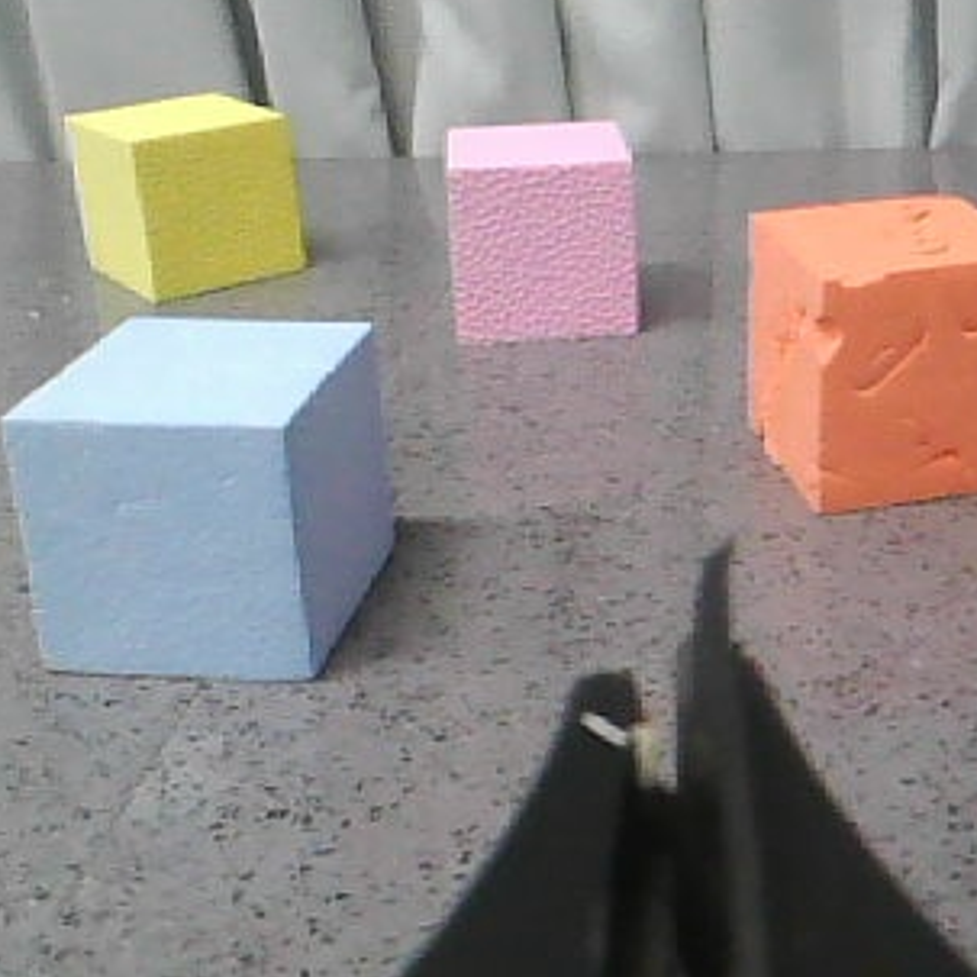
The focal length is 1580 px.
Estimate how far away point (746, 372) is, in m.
0.488
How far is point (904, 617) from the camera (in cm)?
34.6
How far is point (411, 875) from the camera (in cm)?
27.2
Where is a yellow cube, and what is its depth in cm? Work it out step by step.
Position in the image: (188, 195)
Edge pixels: (81, 213), (294, 179)
Span in pixels = sqrt((294 - 81)^2 + (213 - 179)^2) = 216 px
Actual span ≈ 8.2 cm
Distance = focal length * actual span / span in pixels = 1580 * 8.2 / 216 = 60.0 cm
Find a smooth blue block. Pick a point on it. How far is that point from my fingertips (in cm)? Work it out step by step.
Where the fingertips would meet: at (682, 788), depth ≈ 11.7 cm
Smooth blue block: at (204, 494), depth ≈ 32.0 cm
Ahead = object depth - fingertip depth = 32.0 - 11.7 = 20.3 cm
Right of the fingertips ≈ -9.1 cm
Down from the fingertips ≈ -0.3 cm
Straight-line distance = sqrt(ahead^2 + right^2 + down^2) = sqrt(20.3^2 + (-9.1)^2 + (-0.3)^2) = 22.2 cm
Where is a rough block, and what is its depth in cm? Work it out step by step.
Position in the image: (540, 195)
Edge pixels: (537, 127), (547, 336)
Span in pixels = sqrt((547 - 537)^2 + (336 - 127)^2) = 209 px
Actual span ≈ 7.2 cm
Distance = focal length * actual span / span in pixels = 1580 * 7.2 / 209 = 54.4 cm
